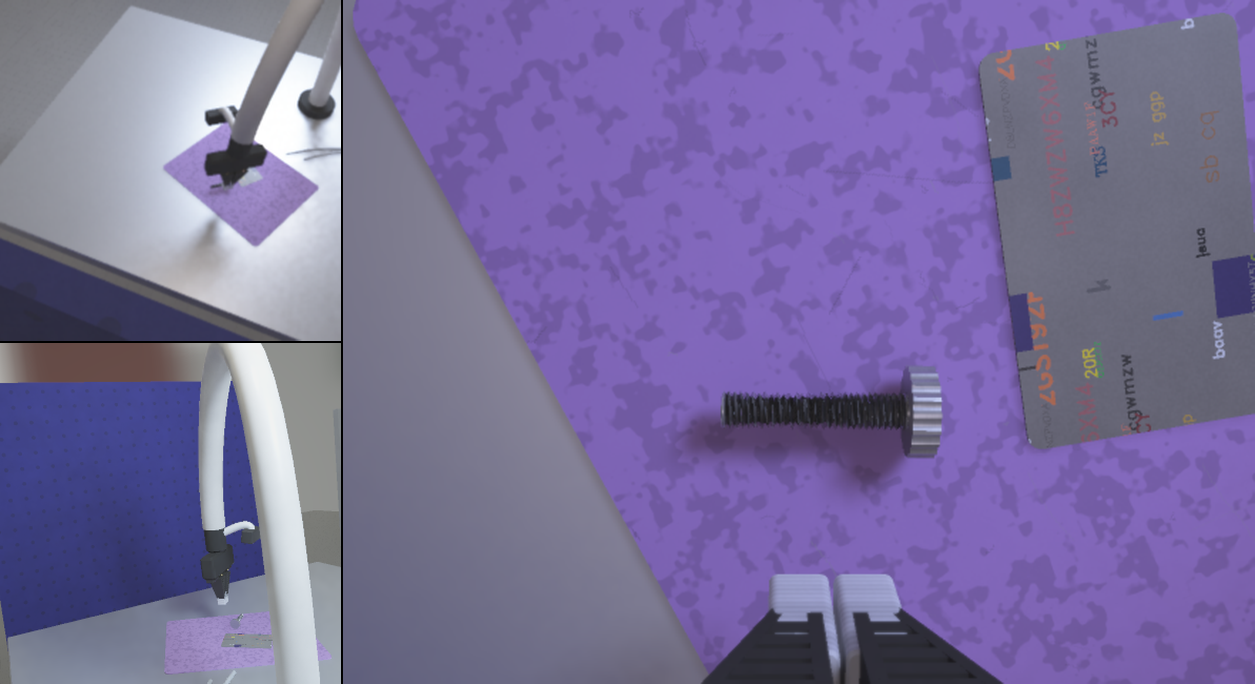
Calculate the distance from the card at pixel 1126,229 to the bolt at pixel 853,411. 2.8 in
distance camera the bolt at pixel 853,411 6.0 in
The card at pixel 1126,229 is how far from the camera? 6.3 in
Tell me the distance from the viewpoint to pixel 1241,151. 6.2 in
